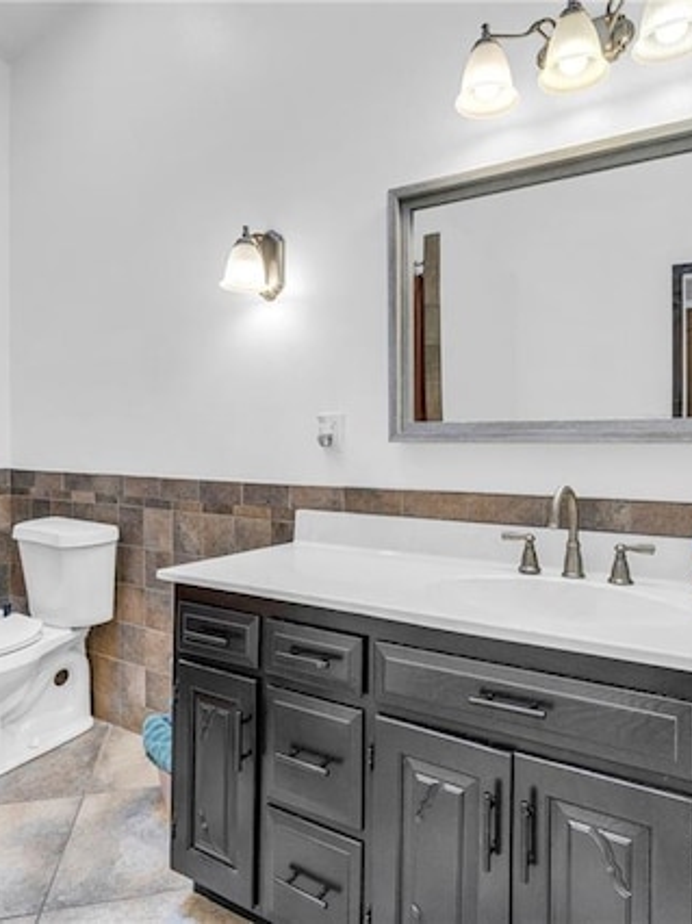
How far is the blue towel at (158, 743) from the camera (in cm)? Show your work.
Endpoints: (163, 712), (163, 772)
Real span ≈ 18.9 cm
Span in the image = 772 - 712 = 60 px
Focal length ≈ 630 px
Distance from the camera = focal length × real span / span in the image = 630 × 18.9 / 60 = 198.4 cm
